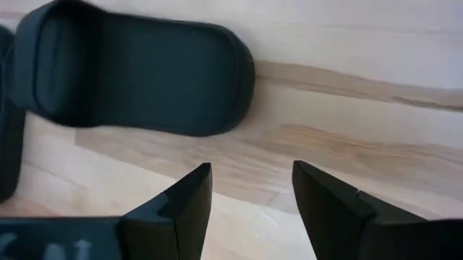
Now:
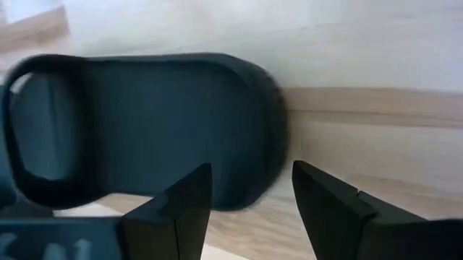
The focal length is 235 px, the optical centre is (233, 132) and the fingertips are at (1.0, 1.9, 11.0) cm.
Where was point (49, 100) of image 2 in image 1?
[55, 42]
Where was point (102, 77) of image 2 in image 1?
[116, 30]
